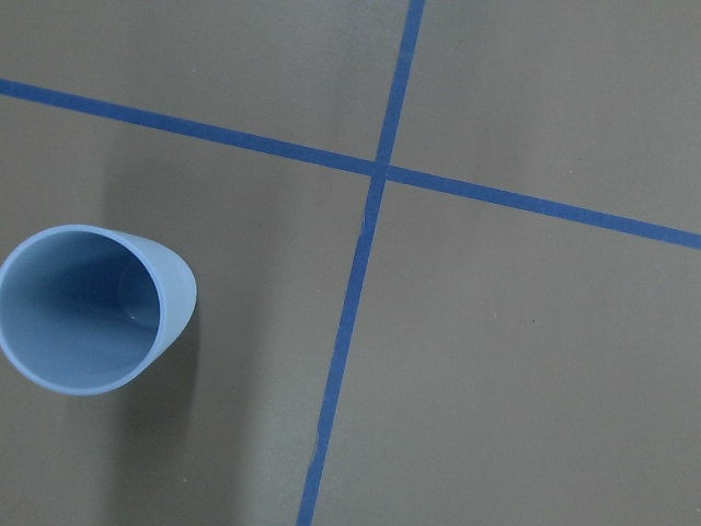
Tell me how far into the scene the surface at column 466, row 496 sits, measured from the camera. 355 millimetres.
Depth of the surface at column 250, row 379 from the viewer? 346 millimetres.
Does the surface at column 8, row 135 fall at a range of less than 600 millimetres from the camera? Yes or no? Yes.
distance the surface at column 369, row 399 and the surface at column 466, row 496 98 millimetres.
How far apart, point to point, are the surface at column 627, row 54 and the surface at column 344, row 193? 216 millimetres.
Tell me the distance from the viewpoint to the surface at column 369, row 399. 349 millimetres.
